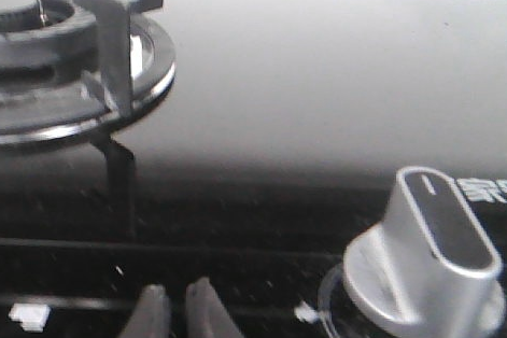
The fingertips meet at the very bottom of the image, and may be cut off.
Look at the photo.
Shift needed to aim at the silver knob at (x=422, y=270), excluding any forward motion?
Right: 0.064 metres, then up: 0.000 metres.
